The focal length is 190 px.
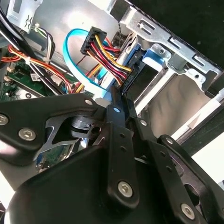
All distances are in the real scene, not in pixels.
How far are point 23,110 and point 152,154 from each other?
2.55 inches

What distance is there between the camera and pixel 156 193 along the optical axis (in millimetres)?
77

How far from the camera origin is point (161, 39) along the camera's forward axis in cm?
12.8

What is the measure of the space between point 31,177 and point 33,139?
1.5 cm

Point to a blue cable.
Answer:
[66,50]

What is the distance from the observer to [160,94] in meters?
0.32

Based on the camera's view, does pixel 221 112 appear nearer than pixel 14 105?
No

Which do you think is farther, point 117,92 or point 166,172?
point 117,92

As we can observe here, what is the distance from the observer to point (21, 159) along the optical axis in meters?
0.07

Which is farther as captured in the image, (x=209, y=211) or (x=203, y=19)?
(x=203, y=19)

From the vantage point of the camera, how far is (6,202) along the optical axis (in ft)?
0.21

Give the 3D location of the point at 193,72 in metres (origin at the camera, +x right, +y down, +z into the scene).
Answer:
(0.065, -0.031, 0.148)

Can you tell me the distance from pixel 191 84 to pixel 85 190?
0.673 feet

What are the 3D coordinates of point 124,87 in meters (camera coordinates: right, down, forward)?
(0.011, -0.021, 0.162)

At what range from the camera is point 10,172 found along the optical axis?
6.6 cm

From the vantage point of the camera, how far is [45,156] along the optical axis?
1.408 ft

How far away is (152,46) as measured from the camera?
0.466 feet
